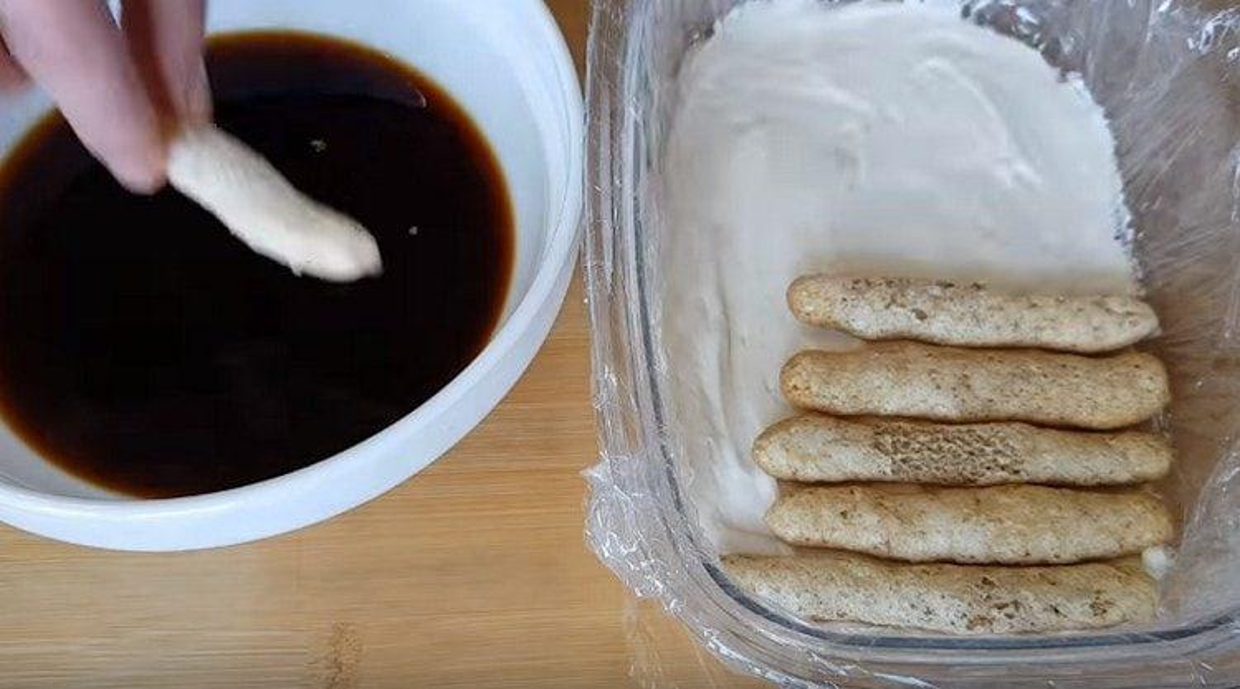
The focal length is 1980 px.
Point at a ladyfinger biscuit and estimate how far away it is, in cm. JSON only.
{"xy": [948, 592], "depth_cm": 54.2}
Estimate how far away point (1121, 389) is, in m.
0.578
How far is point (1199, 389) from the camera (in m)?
0.601
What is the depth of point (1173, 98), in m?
0.642
